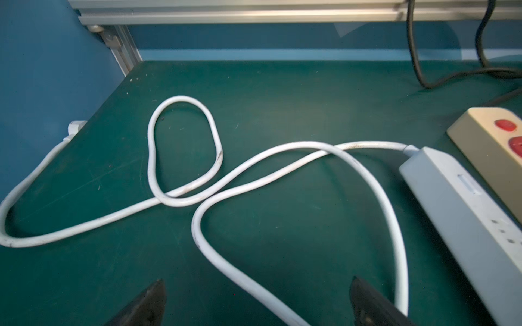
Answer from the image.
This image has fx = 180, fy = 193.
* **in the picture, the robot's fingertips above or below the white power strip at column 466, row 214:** below
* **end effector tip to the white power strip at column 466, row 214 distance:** 14.3 cm
